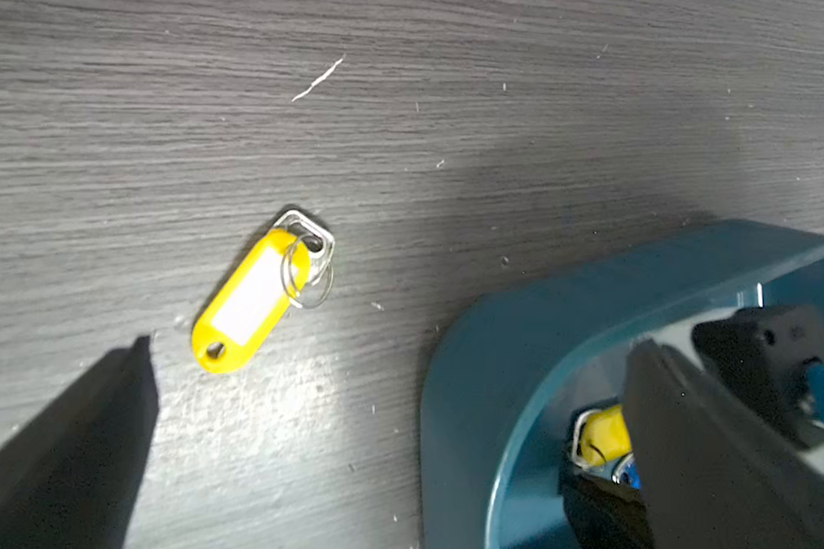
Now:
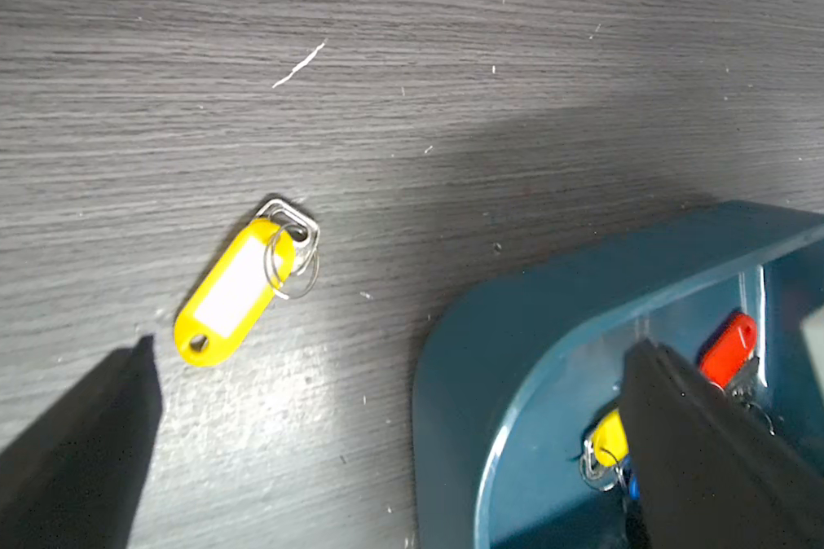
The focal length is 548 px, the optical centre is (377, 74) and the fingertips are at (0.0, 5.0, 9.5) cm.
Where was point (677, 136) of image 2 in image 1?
[680, 154]
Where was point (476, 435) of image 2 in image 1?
[486, 445]
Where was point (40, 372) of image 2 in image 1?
[62, 376]
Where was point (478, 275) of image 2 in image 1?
[486, 288]
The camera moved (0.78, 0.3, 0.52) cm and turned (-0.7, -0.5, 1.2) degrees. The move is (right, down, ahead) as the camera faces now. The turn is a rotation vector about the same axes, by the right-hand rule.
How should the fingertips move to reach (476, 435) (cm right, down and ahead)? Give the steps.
Match in image 1: (486, 445)
Lens distortion: small
Without the rotation = (486, 445) rotated by (0.7, 0.5, -1.2) degrees = (498, 434)
Disparity in x = 498 - 476 = 22 px
Pixels from centre = 498 - 377 = 121 px
Depth = (focal length * move right - pixels from centre * move ahead) / disparity = (548 * 0.78 - 121 * 0.52) / 22 = (427.44 - 62.92) / 22 = 364.52 / 22 = 16.6 cm
Right of the camera ~ 3.0 cm
Down from the camera ~ 10.3 cm
Offset = (right, down, depth) - fingertips = (3.0, 10.3, 16.6) - (0.0, 5.0, 9.5) = (3.0, 5.3, 7.1) cm
If I closed now, would that point be between the fingertips? no
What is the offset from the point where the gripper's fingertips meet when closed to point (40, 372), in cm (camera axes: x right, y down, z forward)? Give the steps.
Match in image 1: (62, 376)
Lens distortion: small
Without the rotation = (62, 376) rotated by (0.7, 0.5, -1.2) degrees = (77, 372)
Disparity in x = 77 - 40 = 37 px
Pixels from centre = 77 - 377 = -300 px
Depth = (focal length * move right - pixels from centre * move ahead) / disparity = (548 * 0.78 - (-300) * 0.52) / 37 = (427.44 - (-156)) / 37 = 583.44 / 37 = 15.8 cm
Right of the camera ~ -9.8 cm
Down from the camera ~ 8.1 cm
Offset = (right, down, depth) - fingertips = (-9.8, 8.1, 15.8) - (0.0, 5.0, 9.5) = (-9.8, 3.1, 6.3) cm
If I closed now, would that point be between the fingertips? no
